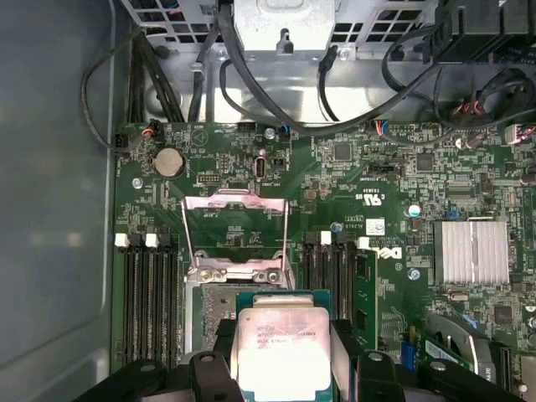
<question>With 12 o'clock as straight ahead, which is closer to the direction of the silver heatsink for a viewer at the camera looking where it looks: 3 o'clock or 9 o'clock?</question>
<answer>3 o'clock</answer>
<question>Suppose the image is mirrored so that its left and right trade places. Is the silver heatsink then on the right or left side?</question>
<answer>Left</answer>
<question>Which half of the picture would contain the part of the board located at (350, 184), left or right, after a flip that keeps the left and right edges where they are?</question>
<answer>Right</answer>
